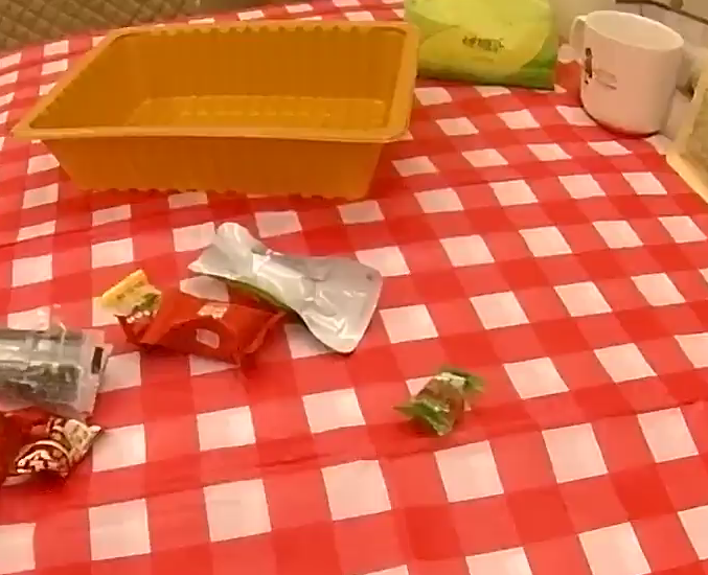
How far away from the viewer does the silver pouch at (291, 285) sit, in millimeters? 437 millimeters
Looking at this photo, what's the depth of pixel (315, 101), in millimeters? 659 millimeters
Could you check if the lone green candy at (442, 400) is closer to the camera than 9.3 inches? No
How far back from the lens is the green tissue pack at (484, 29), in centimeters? 65.0 centimeters
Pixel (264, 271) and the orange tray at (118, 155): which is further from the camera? The orange tray at (118, 155)
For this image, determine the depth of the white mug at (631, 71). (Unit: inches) 22.9 inches
